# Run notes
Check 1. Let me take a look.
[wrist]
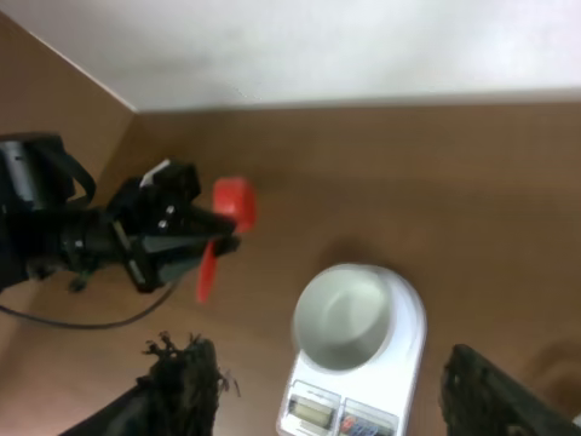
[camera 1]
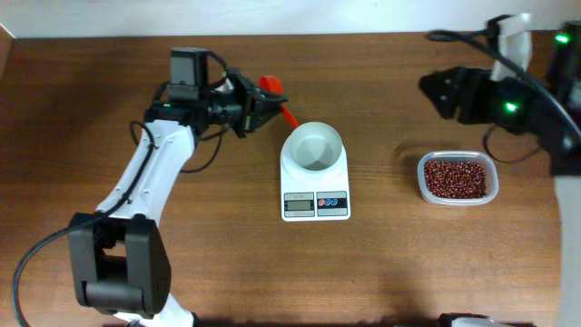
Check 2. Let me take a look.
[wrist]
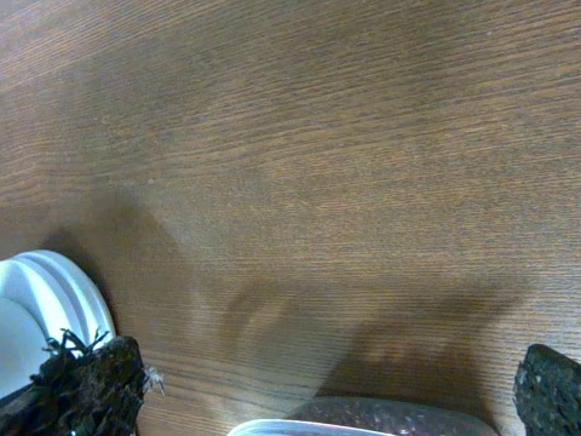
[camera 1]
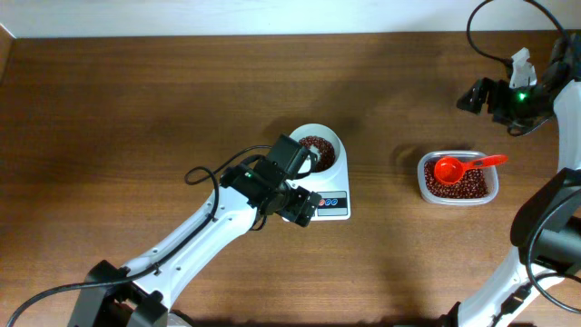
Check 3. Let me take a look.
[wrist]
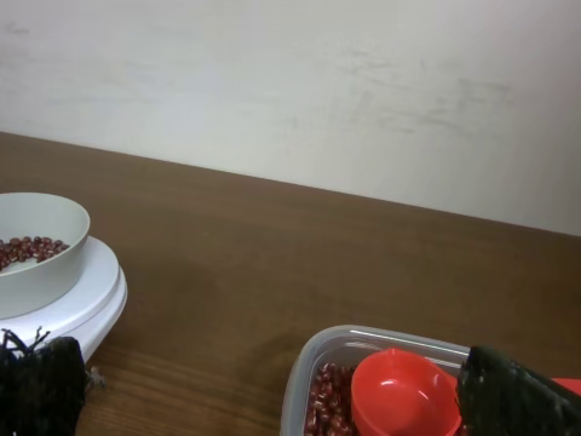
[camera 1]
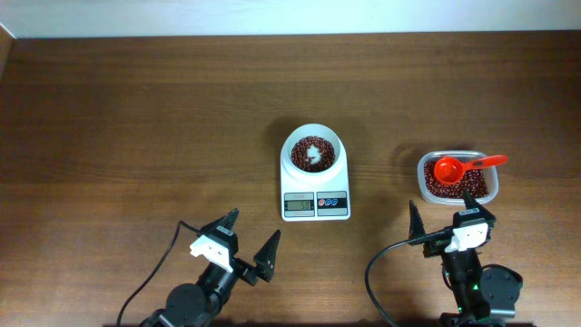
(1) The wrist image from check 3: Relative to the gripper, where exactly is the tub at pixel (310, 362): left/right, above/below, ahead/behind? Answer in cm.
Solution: 1.9 right; 10.3 down; 10.3 forward
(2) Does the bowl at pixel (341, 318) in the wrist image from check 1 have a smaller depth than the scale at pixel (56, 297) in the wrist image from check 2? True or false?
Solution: False.
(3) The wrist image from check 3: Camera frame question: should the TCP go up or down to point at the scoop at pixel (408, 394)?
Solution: down
